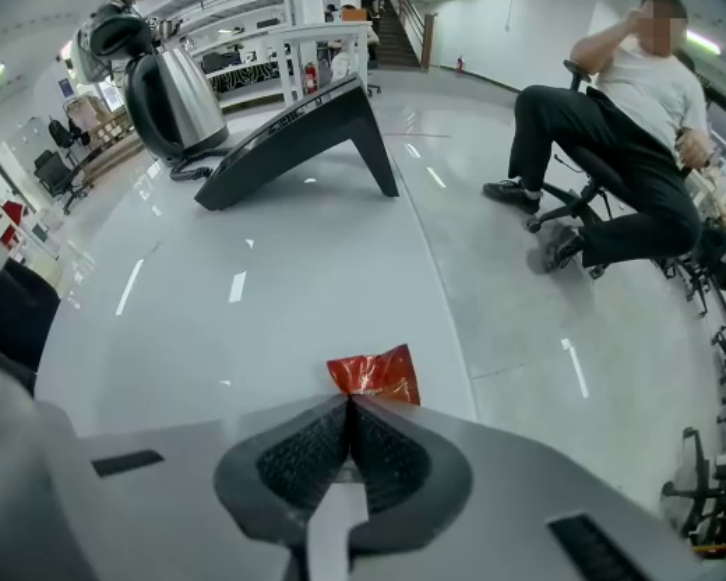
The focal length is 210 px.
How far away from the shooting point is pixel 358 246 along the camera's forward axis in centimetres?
17.9

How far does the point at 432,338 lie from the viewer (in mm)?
139

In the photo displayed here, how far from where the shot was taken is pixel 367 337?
140 millimetres

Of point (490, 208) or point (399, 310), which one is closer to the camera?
point (399, 310)

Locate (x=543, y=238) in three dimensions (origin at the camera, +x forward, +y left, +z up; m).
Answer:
(0.814, -0.859, 0.248)

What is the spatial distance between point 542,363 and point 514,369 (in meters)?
0.118

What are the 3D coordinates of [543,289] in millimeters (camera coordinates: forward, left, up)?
(666, -690, 4)

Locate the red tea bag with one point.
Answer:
(372, 376)

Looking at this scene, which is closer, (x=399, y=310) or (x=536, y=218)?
(x=399, y=310)

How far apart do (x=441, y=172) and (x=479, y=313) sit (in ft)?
2.816

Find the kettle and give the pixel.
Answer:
[176,101]

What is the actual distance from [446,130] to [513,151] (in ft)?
2.991

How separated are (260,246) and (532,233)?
1.123 m

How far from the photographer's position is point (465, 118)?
179.0cm

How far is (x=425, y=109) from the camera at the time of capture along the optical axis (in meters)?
1.844

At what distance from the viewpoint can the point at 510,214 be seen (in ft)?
2.910

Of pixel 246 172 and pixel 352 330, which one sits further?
pixel 246 172

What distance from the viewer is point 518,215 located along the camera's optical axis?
2.909 ft

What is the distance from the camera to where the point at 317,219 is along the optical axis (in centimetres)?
19.6
